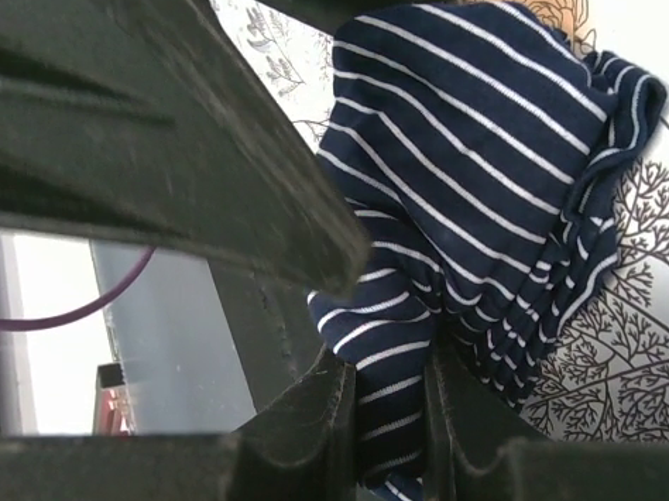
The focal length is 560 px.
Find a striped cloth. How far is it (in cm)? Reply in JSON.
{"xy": [477, 147], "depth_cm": 11.5}
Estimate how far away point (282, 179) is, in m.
0.073
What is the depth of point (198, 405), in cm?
39.4
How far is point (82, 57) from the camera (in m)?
0.067
